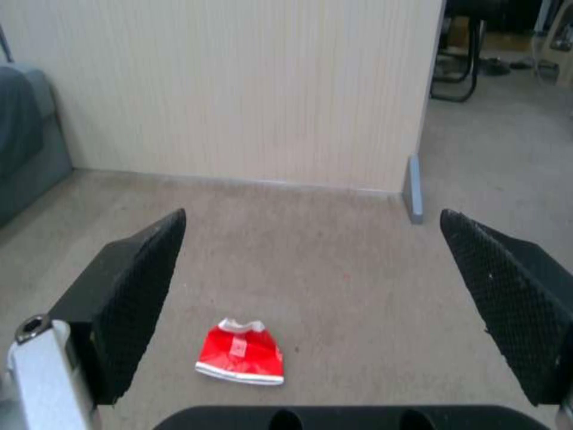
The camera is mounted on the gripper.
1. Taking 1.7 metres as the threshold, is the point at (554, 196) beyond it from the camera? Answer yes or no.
No
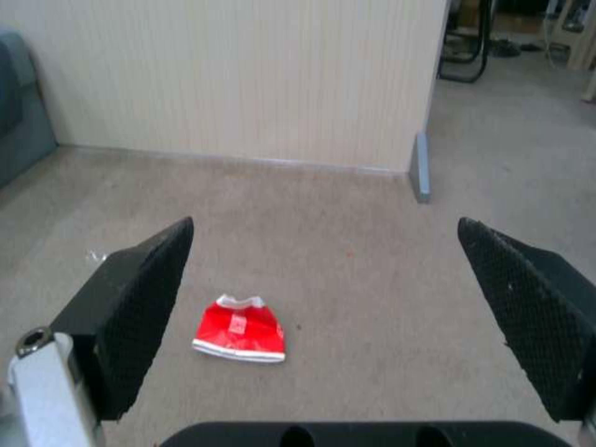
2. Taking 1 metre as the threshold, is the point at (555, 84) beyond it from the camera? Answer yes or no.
Yes
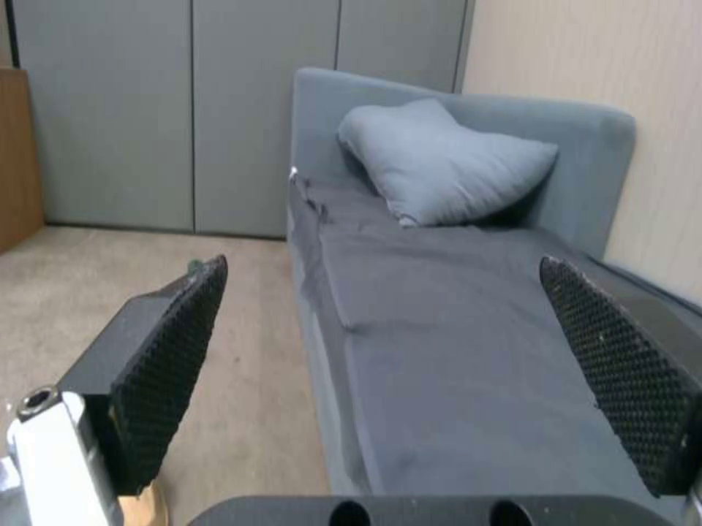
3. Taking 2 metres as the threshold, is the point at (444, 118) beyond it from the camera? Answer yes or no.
No
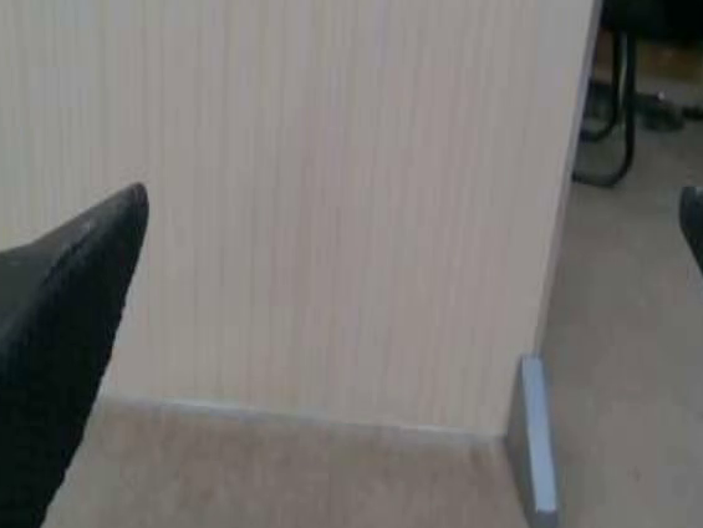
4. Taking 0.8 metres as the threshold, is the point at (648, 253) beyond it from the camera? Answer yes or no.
Yes
